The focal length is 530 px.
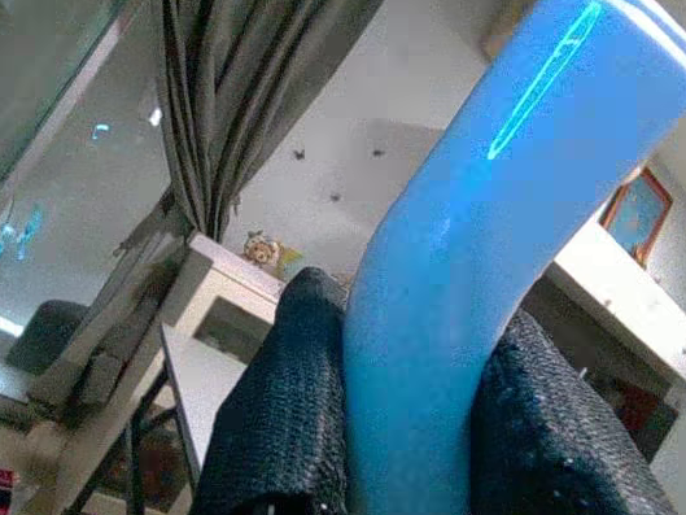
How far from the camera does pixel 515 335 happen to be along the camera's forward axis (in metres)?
0.072

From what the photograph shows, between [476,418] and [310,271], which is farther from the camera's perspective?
[310,271]

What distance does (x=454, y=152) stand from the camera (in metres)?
0.069

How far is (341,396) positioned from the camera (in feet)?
0.219

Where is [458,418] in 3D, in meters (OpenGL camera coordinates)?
(0.015, -0.021, -0.068)

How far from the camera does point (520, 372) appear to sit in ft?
0.211

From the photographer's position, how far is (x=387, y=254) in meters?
0.070

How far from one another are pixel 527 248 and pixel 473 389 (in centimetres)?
2.0

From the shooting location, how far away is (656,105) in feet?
0.215

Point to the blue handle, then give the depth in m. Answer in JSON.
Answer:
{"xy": [470, 263], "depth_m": 0.066}

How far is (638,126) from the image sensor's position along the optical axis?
0.217ft

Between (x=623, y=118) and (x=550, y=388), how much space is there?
0.115ft

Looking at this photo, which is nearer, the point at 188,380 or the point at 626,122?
the point at 626,122

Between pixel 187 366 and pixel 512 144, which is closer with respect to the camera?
pixel 512 144

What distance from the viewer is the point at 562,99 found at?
65 millimetres

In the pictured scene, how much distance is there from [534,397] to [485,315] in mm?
12

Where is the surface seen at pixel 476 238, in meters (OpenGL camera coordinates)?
(0.017, 0.002, -0.066)

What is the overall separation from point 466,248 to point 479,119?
0.056ft
